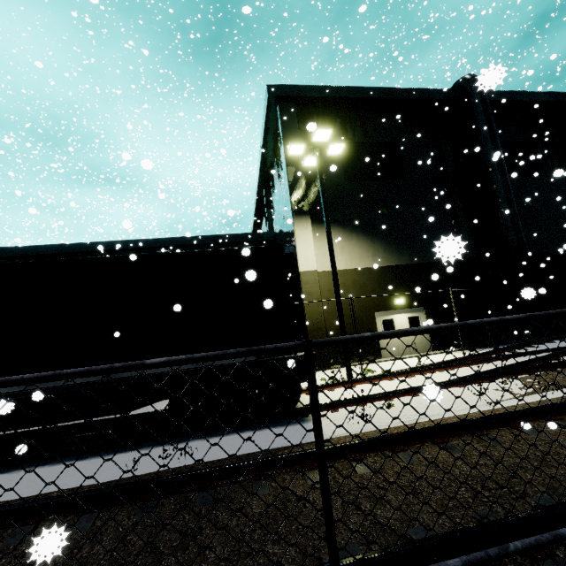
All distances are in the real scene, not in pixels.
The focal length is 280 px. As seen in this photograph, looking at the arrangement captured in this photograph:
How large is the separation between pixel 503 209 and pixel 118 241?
26570mm

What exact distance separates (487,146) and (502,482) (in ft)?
62.3

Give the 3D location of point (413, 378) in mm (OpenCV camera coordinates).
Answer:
(4192, 3083, 9094)

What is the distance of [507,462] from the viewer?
3.76 m

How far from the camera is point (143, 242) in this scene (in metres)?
23.1

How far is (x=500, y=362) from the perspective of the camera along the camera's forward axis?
10023 millimetres

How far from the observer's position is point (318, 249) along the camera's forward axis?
615 inches

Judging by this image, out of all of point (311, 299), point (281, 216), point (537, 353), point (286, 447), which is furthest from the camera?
point (281, 216)

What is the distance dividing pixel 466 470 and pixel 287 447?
9.30 feet

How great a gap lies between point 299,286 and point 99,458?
434 inches

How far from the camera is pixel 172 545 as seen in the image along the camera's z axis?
9.64 ft

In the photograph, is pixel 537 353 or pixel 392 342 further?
pixel 392 342

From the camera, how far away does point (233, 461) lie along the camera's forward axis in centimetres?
486

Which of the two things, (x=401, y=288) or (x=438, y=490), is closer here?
(x=438, y=490)

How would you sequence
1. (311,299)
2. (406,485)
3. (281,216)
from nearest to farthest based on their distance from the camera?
(406,485) → (311,299) → (281,216)

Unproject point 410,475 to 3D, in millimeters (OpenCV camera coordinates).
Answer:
(1674, 2520, 3707)

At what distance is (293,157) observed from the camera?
15.8m

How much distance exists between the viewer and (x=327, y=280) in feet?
50.4

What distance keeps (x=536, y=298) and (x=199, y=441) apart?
2058 cm

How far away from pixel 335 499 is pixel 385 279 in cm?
1378

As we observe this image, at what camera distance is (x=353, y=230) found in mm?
16109

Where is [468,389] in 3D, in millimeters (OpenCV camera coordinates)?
(4294, 2470, 6559)

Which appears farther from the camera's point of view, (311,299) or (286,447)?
(311,299)
